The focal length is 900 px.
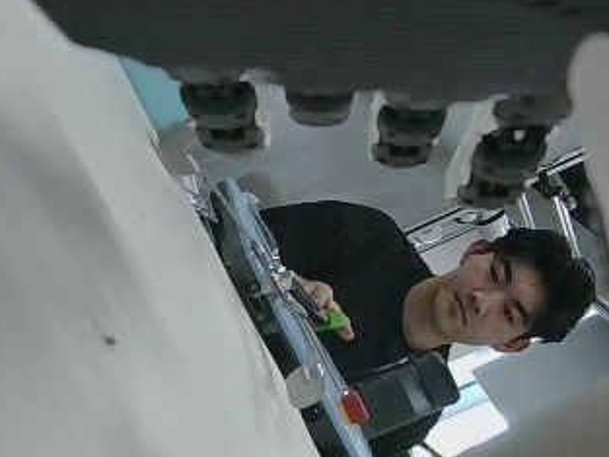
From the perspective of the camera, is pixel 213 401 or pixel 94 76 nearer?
pixel 213 401

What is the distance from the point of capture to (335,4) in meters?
0.084

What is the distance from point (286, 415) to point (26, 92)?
0.312 metres

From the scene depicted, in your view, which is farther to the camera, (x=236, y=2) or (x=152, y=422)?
(x=152, y=422)

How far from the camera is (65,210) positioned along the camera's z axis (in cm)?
24.5

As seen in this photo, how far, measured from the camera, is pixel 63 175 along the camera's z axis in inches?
10.30

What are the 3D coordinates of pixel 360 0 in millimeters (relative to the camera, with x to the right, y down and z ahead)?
(5, -20, 83)

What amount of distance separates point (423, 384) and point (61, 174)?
0.907 metres

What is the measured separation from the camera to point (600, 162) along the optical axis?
0.256 ft

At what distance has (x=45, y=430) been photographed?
16.0cm

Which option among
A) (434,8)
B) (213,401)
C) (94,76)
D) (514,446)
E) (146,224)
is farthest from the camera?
(94,76)

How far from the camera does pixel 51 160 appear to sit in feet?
0.836

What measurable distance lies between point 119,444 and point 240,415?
0.571 feet

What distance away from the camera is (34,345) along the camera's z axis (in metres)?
0.174

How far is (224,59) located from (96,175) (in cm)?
22.0

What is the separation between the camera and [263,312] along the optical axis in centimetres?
70.8

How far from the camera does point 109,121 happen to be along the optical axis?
38.5 centimetres

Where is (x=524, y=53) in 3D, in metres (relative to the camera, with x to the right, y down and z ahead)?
(0.021, -0.017, 0.088)

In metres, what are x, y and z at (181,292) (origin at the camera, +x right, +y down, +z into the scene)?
(-0.050, 0.026, 0.366)

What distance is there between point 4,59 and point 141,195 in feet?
0.393

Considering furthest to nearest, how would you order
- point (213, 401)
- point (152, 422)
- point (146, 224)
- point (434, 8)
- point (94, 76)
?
point (94, 76) > point (146, 224) > point (213, 401) > point (152, 422) > point (434, 8)

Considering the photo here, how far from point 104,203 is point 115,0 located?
217 mm

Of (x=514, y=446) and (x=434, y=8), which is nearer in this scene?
(x=434, y=8)
